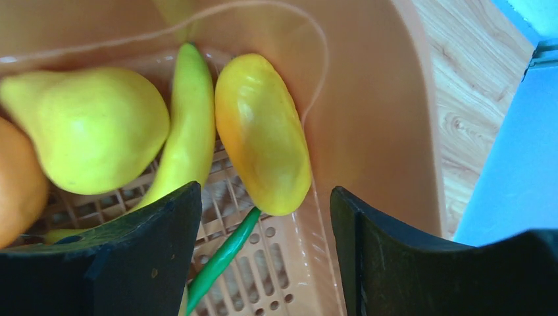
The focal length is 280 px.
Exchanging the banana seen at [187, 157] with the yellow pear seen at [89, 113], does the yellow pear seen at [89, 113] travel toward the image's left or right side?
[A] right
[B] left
[A]

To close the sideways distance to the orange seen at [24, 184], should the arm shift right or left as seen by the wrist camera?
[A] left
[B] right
[A]

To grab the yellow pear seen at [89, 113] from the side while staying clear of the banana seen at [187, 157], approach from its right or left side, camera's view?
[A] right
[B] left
[B]

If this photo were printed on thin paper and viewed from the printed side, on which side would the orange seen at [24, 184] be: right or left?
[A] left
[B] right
[A]

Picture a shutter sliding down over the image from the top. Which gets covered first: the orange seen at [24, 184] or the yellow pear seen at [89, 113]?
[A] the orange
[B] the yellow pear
[B]

